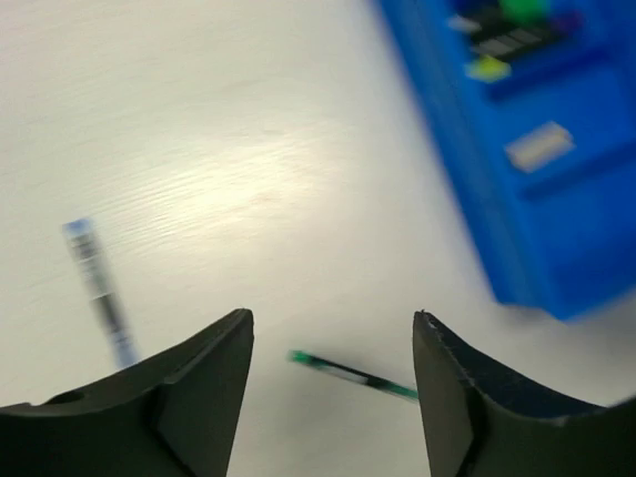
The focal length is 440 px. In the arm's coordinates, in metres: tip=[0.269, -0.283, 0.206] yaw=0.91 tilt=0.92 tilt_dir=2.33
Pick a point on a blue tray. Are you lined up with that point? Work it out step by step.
Blue tray: pixel (571, 232)
Going straight down, the gripper lands at: (291, 297)
Gap right in the picture ≈ 0.238 m
Gap up in the picture ≈ 0.056 m
Picture right, in the arm's axes = (cos(yaw), sin(yaw)) = (cos(0.91), sin(0.91)) = (0.614, 0.790)
Picture up, in the arm's axes = (-sin(yaw), cos(yaw)) = (-0.790, 0.614)
Move = gap right × picture right + gap up × picture up = 0.238 × (0.614, 0.790) + 0.056 × (-0.790, 0.614) = (0.102, 0.222) m
New position = tip + move = (0.269, -0.283) + (0.102, 0.222) = (0.371, -0.061) m
Distance to move = √(0.102² + 0.222²) = 0.244 m
Lined up (within 0.02 m)? 0.244 ≥ 0.02, so no
